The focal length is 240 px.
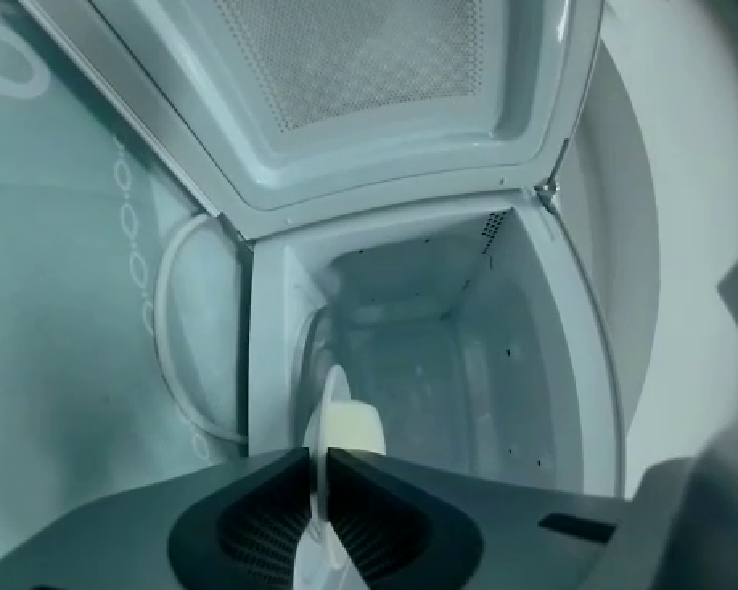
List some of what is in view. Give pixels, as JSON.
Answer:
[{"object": "dish", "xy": [332, 430]}]

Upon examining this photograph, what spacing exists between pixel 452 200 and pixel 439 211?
0.012m

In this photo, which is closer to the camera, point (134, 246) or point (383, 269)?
point (134, 246)

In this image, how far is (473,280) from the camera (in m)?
0.277

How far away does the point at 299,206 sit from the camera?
163 mm

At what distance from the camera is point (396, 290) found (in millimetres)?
348

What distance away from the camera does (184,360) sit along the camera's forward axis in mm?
109

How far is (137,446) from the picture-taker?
65mm

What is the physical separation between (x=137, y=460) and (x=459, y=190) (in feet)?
0.803

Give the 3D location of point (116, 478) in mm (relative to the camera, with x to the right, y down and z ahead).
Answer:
(-103, 75, 49)

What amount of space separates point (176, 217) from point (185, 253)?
0.024m

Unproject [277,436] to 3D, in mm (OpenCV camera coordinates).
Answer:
(-56, 90, 129)

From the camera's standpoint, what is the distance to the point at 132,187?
9.0 cm

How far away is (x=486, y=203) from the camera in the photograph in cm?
17.6

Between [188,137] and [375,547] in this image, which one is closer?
[375,547]

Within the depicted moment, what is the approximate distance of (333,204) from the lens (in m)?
0.166

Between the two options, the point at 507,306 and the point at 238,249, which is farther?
the point at 507,306

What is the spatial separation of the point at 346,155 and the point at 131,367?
16.5 centimetres
